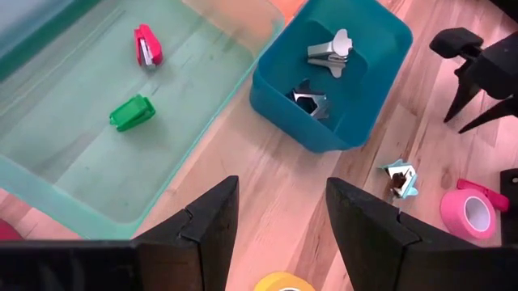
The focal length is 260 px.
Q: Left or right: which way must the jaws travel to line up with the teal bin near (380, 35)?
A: Right
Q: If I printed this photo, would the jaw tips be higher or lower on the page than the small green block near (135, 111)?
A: Lower
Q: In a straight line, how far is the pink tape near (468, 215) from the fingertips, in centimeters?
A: 34.1 centimeters
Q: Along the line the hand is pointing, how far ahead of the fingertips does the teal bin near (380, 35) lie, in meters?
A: 0.266 meters
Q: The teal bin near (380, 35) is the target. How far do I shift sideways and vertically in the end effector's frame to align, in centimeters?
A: 14.2 centimeters right, 7.7 centimeters up
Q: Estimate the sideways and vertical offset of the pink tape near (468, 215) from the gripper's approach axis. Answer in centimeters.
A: 25.2 centimeters right, 13.7 centimeters down
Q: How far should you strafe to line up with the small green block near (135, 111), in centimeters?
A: 12.5 centimeters left
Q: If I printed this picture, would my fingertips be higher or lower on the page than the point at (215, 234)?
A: Higher
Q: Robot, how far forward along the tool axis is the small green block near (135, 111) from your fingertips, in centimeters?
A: 13.8 centimeters
